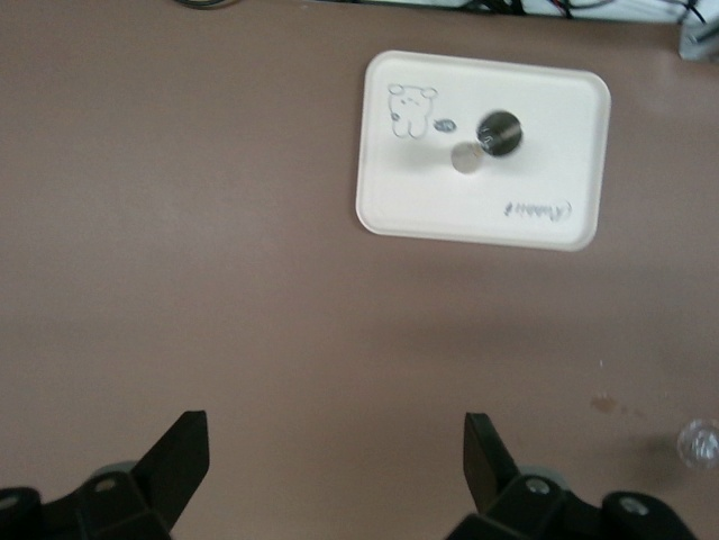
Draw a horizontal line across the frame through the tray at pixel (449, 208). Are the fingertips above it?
no
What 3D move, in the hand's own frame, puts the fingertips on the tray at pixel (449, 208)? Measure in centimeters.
right 11.9 cm, up 11.1 cm, forward 39.5 cm
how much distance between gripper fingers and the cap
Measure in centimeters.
about 36.2 cm
